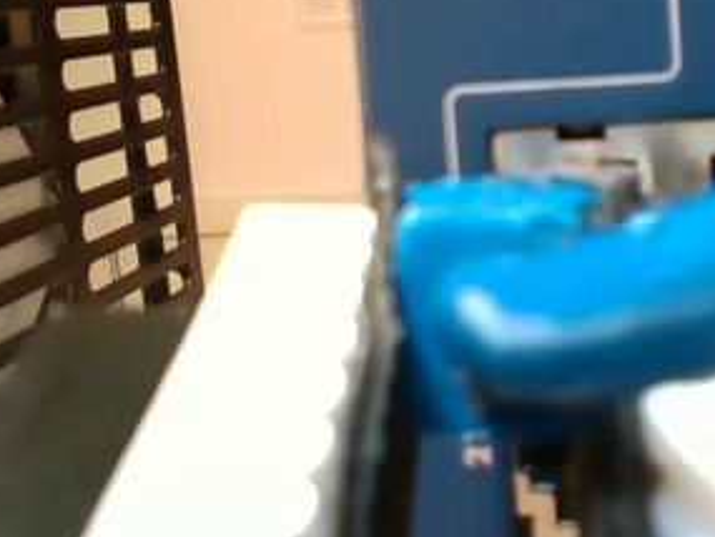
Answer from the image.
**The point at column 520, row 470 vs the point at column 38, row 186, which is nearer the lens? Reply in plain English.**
the point at column 520, row 470

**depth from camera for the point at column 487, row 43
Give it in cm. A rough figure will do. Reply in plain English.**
Its depth is about 11 centimeters.

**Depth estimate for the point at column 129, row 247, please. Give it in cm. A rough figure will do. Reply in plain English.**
Its depth is about 48 centimeters.

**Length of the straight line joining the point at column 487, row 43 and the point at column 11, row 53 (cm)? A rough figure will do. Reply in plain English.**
I'd say 32 centimeters.

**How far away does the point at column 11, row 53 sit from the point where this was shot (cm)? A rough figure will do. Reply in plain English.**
The point at column 11, row 53 sits about 41 centimeters away.

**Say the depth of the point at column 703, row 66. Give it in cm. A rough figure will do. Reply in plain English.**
I'd say 10 centimeters.

